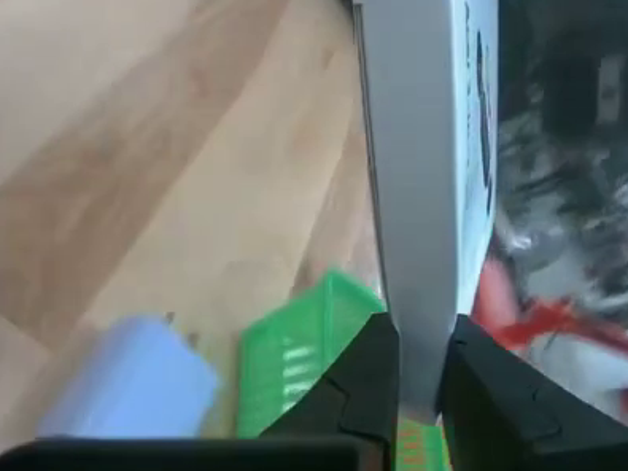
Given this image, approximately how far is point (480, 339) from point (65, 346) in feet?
0.470

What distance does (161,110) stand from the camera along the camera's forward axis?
9.65 inches

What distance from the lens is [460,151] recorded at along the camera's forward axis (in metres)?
0.083

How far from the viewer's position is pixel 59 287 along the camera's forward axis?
0.595 ft

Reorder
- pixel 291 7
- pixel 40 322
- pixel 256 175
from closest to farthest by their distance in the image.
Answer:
1. pixel 40 322
2. pixel 256 175
3. pixel 291 7

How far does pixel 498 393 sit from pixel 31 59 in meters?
0.200

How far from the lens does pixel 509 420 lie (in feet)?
0.198

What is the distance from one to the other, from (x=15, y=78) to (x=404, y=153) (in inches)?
6.50

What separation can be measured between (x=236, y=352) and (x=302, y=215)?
107 mm

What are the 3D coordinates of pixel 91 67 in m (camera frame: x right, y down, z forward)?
(-0.089, -0.068, 0.219)

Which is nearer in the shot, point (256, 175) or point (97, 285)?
point (97, 285)

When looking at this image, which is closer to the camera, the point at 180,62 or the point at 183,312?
the point at 183,312

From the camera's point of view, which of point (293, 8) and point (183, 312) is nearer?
point (183, 312)

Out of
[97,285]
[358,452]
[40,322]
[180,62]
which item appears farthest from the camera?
[180,62]

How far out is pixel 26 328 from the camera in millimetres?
169

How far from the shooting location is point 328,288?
209mm

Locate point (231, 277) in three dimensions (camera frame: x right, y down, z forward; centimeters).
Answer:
(-3.9, 2.0, 25.1)

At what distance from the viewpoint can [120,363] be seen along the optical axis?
16.2 centimetres

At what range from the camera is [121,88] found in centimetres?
22.9

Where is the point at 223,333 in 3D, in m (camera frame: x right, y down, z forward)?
(-0.040, 0.044, 0.237)

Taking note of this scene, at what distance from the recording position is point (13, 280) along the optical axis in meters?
0.170

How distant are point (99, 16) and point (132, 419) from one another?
16.8 centimetres

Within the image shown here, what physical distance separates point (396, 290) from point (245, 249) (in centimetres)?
18.4
